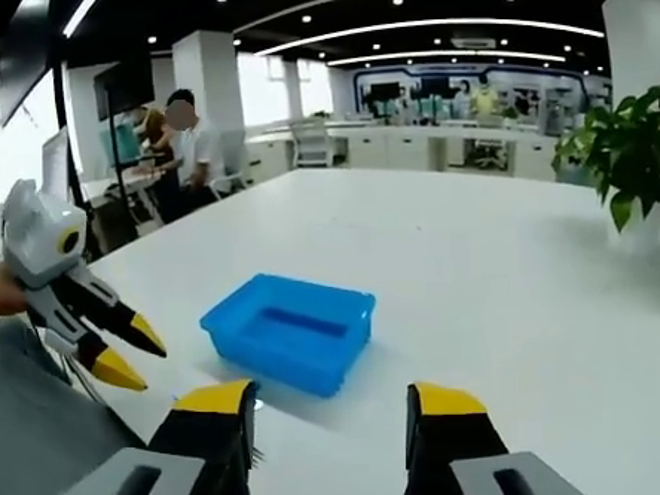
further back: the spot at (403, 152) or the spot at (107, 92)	the spot at (403, 152)
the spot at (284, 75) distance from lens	5.30 metres
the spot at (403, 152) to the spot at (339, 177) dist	1.79 metres
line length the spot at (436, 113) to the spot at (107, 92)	5.07 metres
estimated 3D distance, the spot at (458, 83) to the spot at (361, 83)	1.84 metres
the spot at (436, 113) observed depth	5.02 metres
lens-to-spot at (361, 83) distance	5.41 metres
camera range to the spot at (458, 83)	4.76 metres
